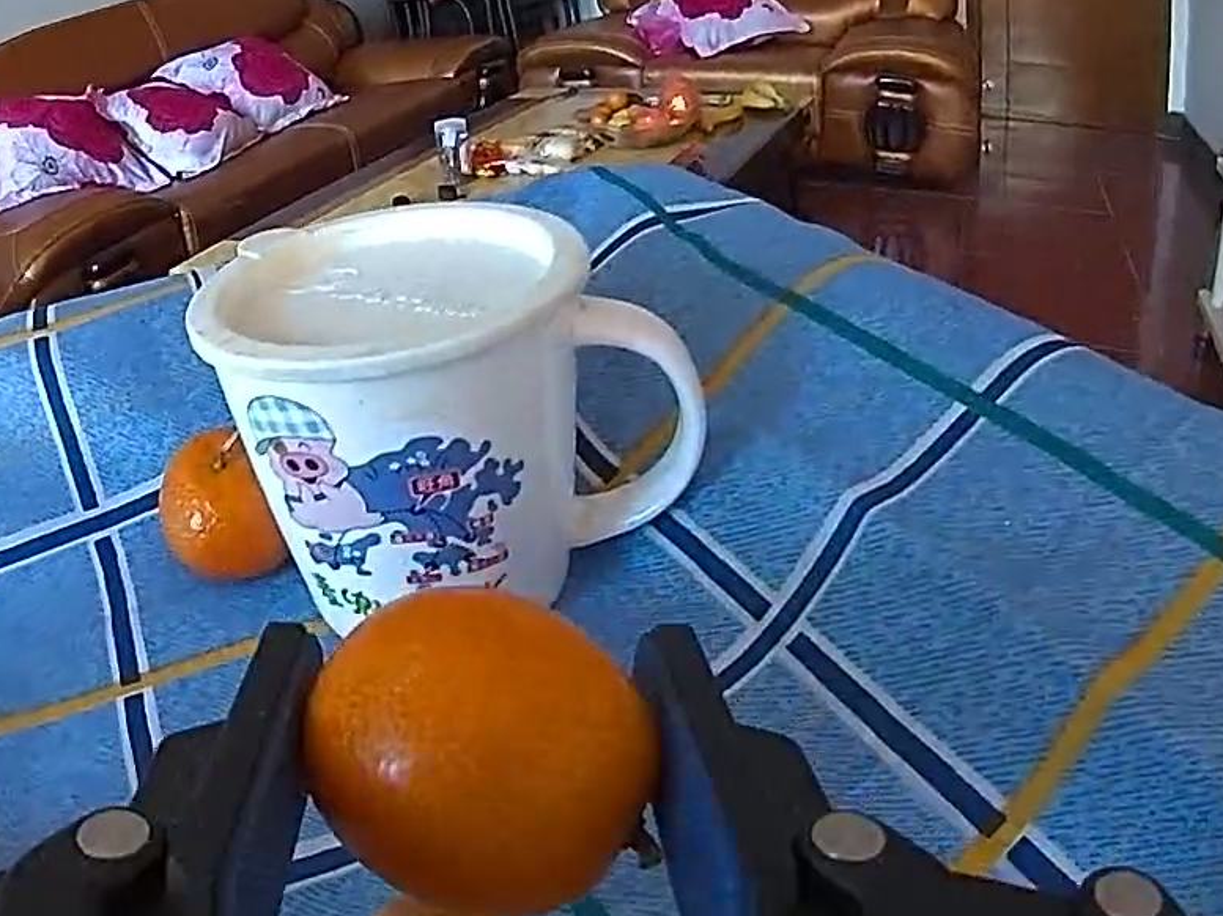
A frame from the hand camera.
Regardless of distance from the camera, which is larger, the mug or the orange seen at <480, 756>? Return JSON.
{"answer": "mug"}
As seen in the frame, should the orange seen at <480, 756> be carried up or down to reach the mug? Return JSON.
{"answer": "up"}
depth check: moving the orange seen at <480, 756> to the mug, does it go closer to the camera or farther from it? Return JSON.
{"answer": "farther"}
